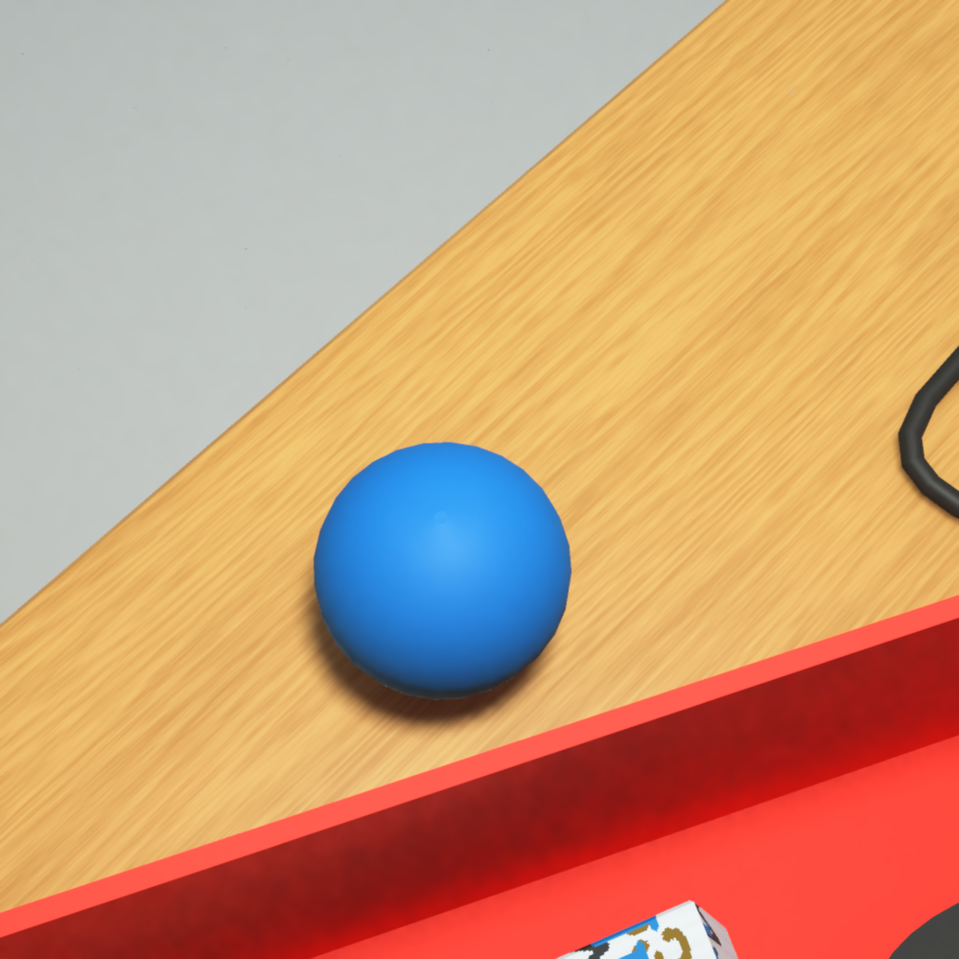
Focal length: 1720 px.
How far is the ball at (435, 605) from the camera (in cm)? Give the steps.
True span ≈ 6.4 cm
Opposite edges: (420, 696), (462, 444)
Span in the image = √((462 − 420)² + (696 − 444)²) = 255 px
Depth = focal length × true span ÷ span in the image = 1720 × 6.4 ÷ 255 = 43.2 cm
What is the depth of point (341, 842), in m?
0.344
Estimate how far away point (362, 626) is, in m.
0.423
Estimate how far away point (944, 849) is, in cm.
44.7
